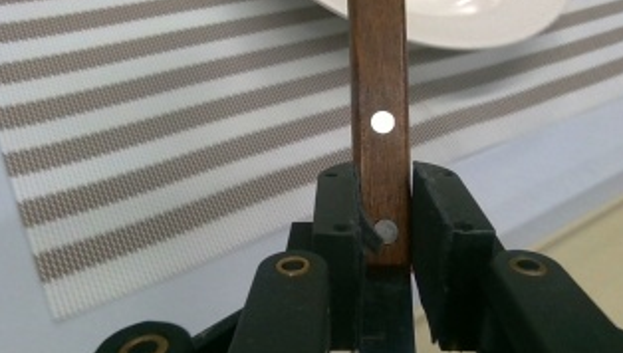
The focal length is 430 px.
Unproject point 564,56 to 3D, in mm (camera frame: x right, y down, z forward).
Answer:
(167, -79, 275)

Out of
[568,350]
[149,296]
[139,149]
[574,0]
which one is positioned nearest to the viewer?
[568,350]

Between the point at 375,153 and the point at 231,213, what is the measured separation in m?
0.102

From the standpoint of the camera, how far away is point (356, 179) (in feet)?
0.315

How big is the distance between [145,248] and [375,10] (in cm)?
12.5

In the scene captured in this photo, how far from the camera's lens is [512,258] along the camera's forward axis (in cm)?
6.7

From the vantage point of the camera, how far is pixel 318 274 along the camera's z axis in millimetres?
66

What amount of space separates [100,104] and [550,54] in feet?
0.868

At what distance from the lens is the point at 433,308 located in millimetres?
79

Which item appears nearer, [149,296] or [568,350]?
[568,350]

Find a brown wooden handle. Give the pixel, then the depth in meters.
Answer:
(379, 106), 0.099 meters

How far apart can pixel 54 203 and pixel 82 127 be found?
35 millimetres

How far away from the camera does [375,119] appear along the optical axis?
0.099m

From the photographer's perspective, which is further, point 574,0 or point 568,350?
point 574,0

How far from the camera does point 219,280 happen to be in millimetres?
172

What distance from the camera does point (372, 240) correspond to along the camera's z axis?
0.315ft

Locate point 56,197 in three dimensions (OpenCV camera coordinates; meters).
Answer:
(-0.099, 0.008, 0.175)

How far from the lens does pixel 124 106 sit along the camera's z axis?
0.652 feet
